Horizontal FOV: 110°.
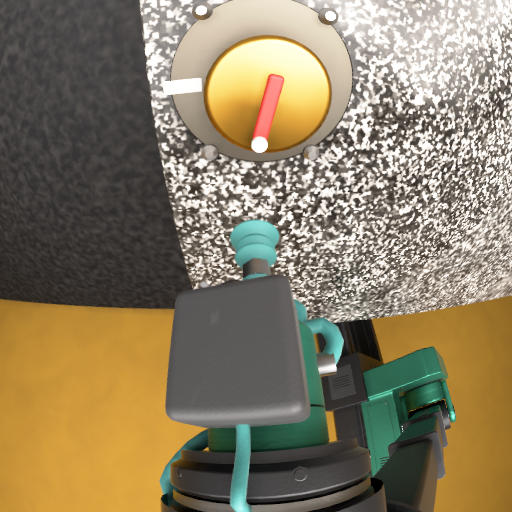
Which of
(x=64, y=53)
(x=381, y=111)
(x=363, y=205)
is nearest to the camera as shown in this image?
(x=381, y=111)

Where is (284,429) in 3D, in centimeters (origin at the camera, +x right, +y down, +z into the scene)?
(0.8, 4.7, 6.1)

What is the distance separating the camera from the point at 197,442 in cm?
7.2

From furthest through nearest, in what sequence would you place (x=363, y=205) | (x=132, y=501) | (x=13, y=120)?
(x=132, y=501), (x=13, y=120), (x=363, y=205)

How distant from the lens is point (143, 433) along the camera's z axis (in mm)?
1347

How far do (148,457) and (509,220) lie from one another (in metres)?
1.950

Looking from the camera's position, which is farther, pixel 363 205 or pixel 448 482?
pixel 448 482

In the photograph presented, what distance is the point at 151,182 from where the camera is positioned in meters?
1.140

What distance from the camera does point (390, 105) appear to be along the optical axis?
0.544 ft

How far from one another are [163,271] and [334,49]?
1.655 meters

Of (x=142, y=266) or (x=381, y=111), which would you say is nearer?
(x=381, y=111)

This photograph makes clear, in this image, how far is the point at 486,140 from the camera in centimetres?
17.7

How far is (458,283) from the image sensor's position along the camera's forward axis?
0.374 m

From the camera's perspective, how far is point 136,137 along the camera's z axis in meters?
0.962

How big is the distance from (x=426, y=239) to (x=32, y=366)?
257.7 centimetres

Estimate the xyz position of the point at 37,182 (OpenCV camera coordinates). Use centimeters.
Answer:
(-115.4, -38.8, 103.5)

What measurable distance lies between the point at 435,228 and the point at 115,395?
6.506 feet

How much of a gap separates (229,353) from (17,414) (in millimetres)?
2527

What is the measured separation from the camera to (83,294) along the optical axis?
1.812 meters

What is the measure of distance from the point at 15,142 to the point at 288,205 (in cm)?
144.5

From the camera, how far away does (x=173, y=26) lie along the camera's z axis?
120mm

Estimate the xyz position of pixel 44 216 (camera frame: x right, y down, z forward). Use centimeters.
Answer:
(-124.2, -23.2, 120.6)
